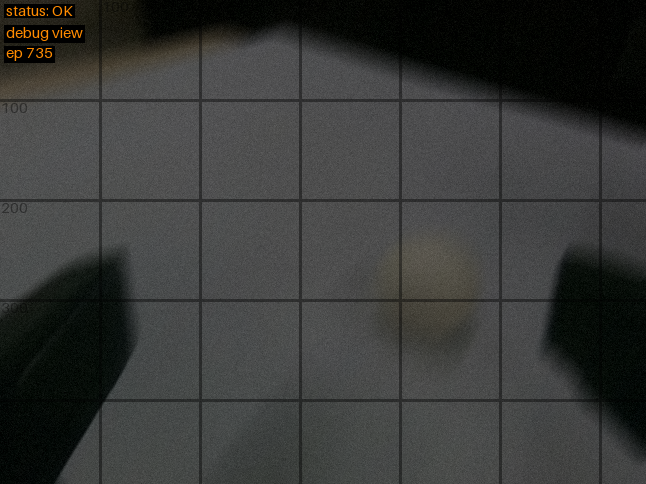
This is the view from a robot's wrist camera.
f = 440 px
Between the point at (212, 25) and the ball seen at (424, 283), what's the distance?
approximately 1264 mm
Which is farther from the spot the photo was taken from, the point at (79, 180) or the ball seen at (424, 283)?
the point at (79, 180)
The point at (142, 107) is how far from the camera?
approximately 319 mm
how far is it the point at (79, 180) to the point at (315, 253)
approximately 143 mm
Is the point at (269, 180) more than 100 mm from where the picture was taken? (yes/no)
yes
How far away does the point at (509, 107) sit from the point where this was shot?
approximately 388 mm
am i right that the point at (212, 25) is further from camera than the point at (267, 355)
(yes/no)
yes
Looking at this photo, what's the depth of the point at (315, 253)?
approximately 218 mm
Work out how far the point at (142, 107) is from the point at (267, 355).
approximately 238 mm
